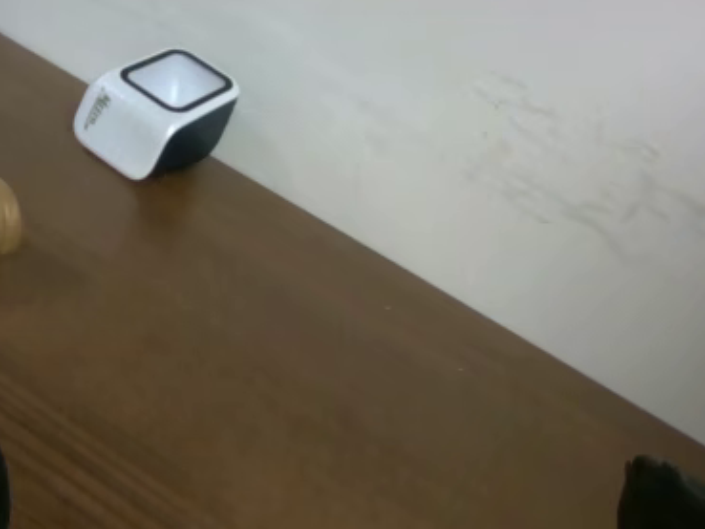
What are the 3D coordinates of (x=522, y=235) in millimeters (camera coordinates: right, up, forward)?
(163, 28, 614)

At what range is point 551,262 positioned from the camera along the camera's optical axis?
619 millimetres

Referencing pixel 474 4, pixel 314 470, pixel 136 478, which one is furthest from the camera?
pixel 474 4

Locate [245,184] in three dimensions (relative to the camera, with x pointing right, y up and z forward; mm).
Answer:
(-109, 82, 624)

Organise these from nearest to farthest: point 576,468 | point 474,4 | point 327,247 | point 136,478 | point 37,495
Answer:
1. point 37,495
2. point 136,478
3. point 576,468
4. point 474,4
5. point 327,247

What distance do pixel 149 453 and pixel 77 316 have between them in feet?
0.34

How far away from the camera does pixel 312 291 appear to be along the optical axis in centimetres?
51.5

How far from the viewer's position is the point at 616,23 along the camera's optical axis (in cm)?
53.2

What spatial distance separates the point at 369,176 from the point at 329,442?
12.41 inches

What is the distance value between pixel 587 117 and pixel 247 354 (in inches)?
14.55

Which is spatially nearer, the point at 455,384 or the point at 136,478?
the point at 136,478

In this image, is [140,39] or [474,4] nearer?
[474,4]

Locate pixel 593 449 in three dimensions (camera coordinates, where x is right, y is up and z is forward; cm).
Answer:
(19.8, -15.3, 53.2)

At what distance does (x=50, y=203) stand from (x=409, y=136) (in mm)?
329

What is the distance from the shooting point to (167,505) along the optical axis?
28.1 centimetres

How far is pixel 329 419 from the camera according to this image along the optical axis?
0.39 meters

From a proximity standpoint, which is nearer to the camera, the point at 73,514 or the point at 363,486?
the point at 73,514

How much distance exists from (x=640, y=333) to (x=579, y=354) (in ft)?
0.20

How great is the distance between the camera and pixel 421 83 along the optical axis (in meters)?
0.58

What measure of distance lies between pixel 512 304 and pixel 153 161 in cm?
37.7

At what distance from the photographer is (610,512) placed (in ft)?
1.53

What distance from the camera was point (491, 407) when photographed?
50.4 cm

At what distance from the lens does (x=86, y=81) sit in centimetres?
64.4
